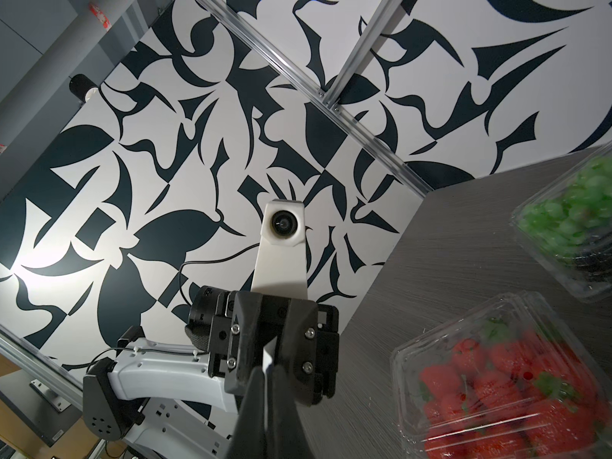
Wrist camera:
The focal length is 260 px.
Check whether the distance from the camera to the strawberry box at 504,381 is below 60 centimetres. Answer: yes
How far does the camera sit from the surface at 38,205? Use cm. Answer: around 57.6 centimetres
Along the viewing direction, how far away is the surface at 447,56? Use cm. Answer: around 52.7 centimetres
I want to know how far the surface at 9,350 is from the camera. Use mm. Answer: around 528 millimetres
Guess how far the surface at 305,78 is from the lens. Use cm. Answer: around 77.1 centimetres
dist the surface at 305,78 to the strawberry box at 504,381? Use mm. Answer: around 767 millimetres
